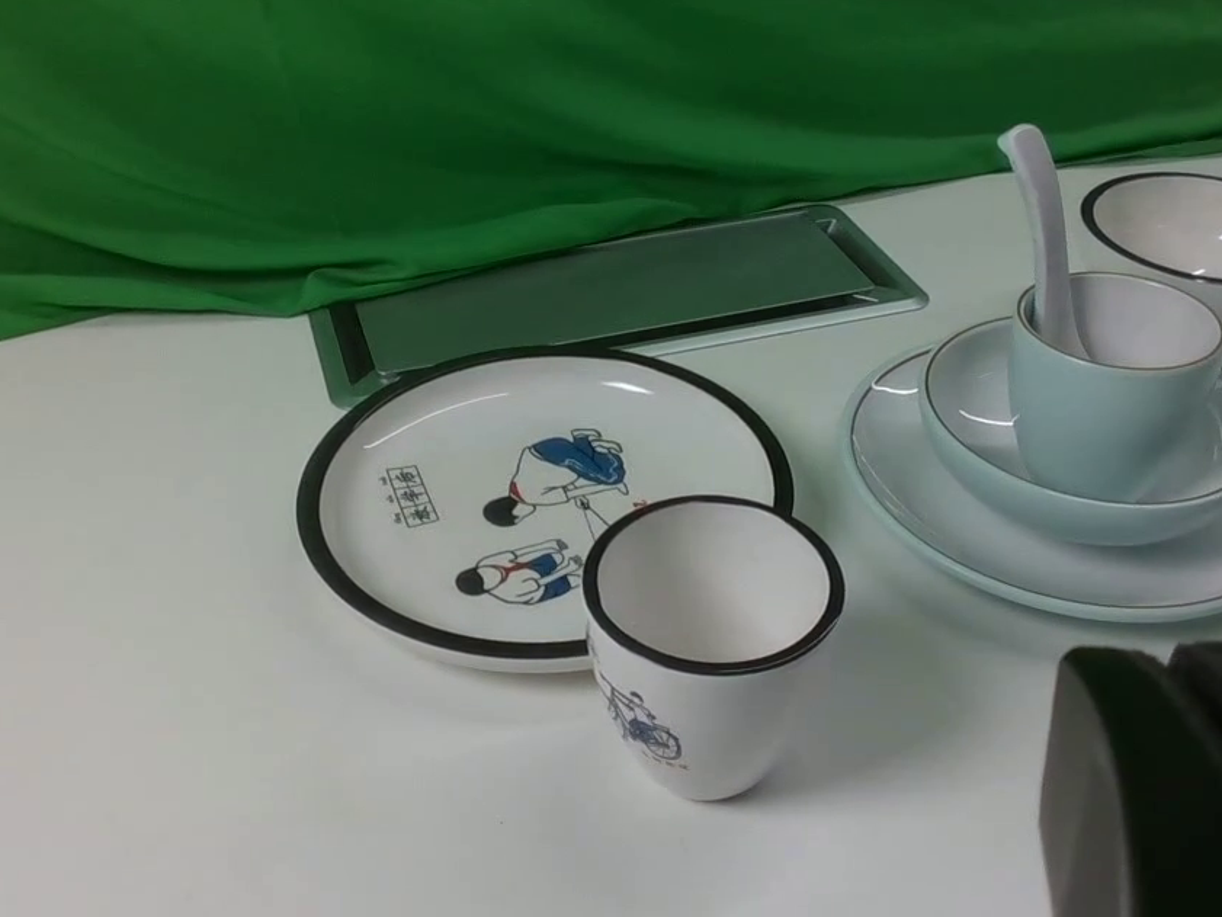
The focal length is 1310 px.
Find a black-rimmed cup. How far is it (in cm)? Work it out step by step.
Location: (712, 584)
Endpoints: (651, 778), (742, 500)
Span in the image = √((742 − 651)² + (778 − 500)²) = 293 px
Real span ≈ 8.9 cm
Depth = focal length × real span ÷ span in the image = 1310 × 8.9 ÷ 293 = 39.8 cm
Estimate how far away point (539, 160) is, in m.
0.684
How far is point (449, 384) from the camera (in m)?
0.567
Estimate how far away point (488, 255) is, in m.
0.675
